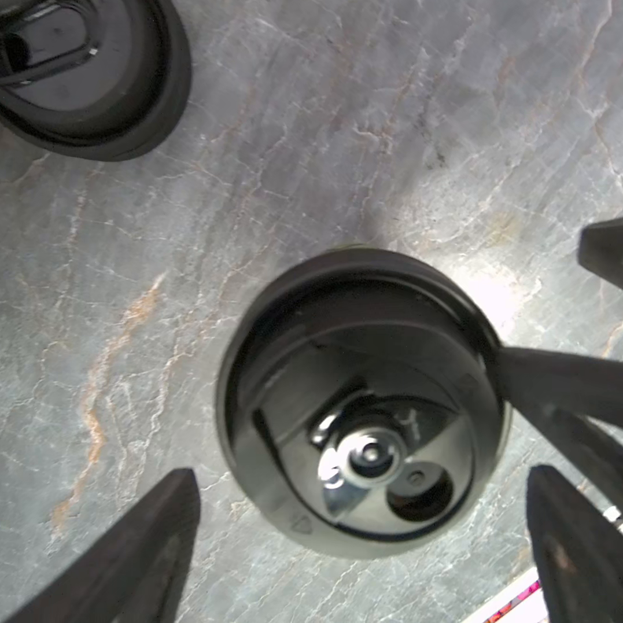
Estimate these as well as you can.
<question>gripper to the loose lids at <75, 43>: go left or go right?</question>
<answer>left</answer>
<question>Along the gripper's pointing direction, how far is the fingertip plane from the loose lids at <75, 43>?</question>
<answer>12.5 centimeters</answer>
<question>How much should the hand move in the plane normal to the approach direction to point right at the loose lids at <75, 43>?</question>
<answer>left: 11.5 centimeters, up: 9.4 centimeters</answer>
